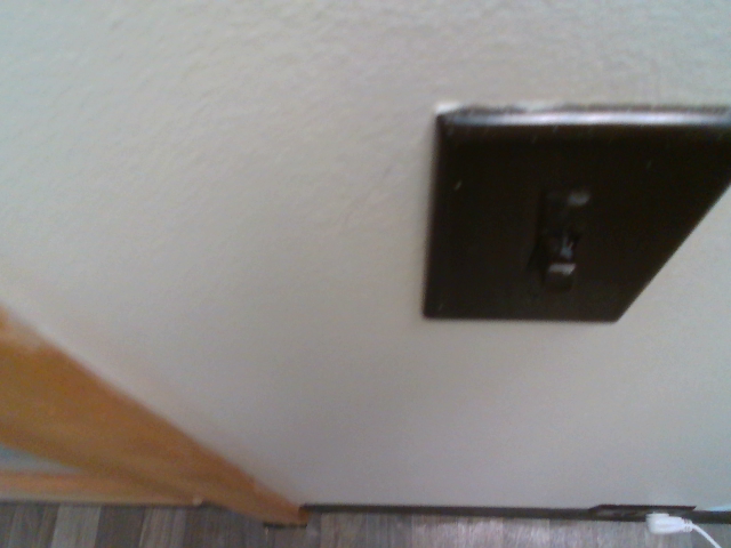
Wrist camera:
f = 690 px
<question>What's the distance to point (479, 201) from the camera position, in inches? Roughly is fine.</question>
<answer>8 inches</answer>
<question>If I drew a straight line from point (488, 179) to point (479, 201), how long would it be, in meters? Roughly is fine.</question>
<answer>0.01 meters</answer>
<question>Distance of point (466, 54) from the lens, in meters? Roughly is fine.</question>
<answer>0.16 meters</answer>
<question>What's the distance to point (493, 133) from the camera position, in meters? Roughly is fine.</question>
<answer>0.18 meters</answer>
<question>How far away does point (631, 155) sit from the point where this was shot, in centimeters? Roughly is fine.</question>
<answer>19 centimeters</answer>
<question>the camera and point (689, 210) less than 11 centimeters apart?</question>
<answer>no</answer>
